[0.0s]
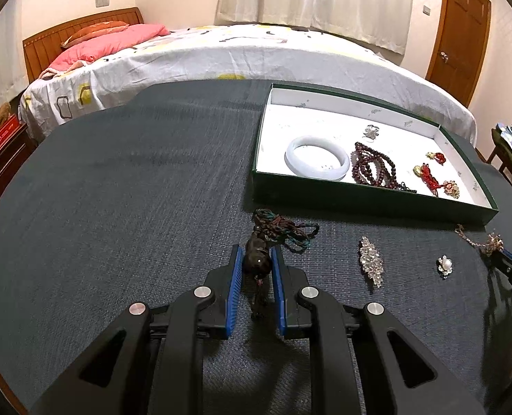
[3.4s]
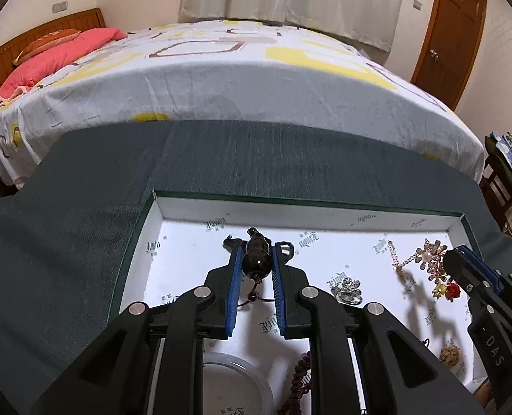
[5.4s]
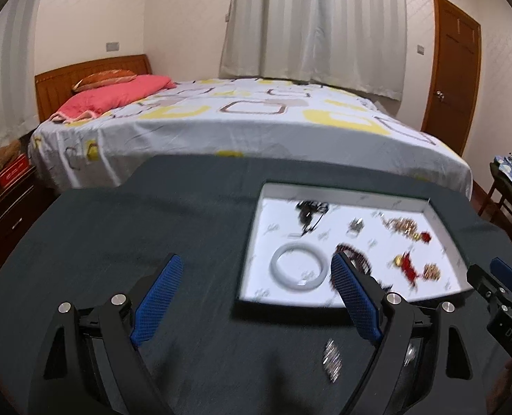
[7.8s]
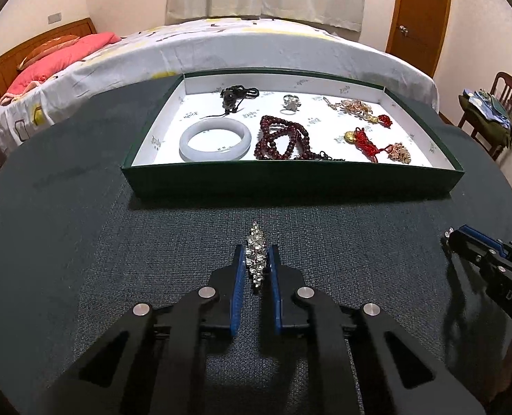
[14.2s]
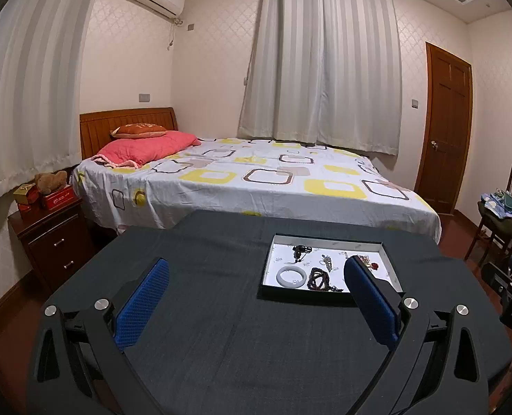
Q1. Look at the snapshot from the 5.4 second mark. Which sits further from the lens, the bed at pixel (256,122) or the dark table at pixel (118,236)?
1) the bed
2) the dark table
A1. 1

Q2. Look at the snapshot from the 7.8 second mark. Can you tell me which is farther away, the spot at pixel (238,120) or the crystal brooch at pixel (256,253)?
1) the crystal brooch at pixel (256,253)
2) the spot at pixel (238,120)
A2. 2

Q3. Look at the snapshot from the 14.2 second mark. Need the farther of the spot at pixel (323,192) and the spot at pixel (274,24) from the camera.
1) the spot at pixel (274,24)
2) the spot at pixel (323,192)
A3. 1

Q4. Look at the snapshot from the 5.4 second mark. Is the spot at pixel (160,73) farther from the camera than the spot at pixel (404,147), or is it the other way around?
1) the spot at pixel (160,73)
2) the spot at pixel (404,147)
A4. 1

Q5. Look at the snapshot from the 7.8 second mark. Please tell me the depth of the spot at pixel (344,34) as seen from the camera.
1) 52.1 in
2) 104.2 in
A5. 1

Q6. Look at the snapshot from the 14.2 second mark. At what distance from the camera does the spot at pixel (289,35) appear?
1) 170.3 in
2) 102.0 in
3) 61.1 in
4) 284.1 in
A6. 3

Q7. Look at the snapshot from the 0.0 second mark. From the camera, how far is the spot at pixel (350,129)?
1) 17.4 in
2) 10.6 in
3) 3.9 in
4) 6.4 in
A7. 2

